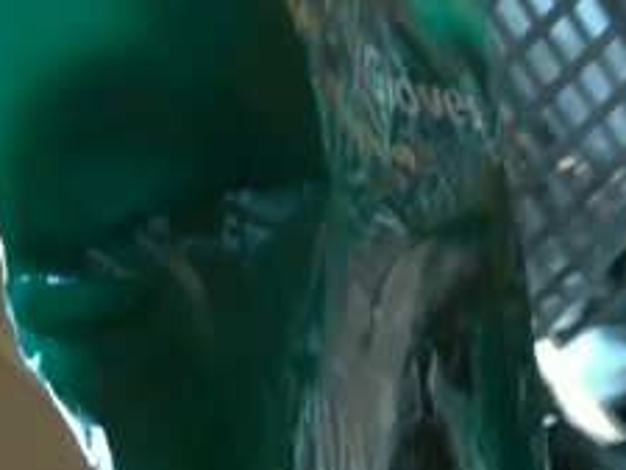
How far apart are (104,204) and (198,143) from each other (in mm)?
14

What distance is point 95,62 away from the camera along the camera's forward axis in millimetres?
96

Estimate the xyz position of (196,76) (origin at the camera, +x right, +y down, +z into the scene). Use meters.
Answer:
(-0.013, -0.018, 0.103)

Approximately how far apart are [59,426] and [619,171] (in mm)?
725

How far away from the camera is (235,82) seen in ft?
0.349

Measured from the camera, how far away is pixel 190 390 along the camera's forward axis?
8.8cm

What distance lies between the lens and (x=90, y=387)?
84 millimetres

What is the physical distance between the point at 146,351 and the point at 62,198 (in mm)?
19

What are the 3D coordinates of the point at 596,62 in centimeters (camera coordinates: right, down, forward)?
(18.3, -11.1, 60.4)

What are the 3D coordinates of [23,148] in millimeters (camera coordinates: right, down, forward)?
(-30, -9, 92)

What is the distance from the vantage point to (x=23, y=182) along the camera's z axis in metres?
0.091

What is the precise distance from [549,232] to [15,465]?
2.387 feet

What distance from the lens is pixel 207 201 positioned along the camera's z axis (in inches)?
4.03

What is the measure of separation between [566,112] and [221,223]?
536 mm

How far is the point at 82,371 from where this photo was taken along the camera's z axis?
85mm

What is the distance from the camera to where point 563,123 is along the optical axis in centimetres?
60.5

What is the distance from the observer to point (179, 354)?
0.090m
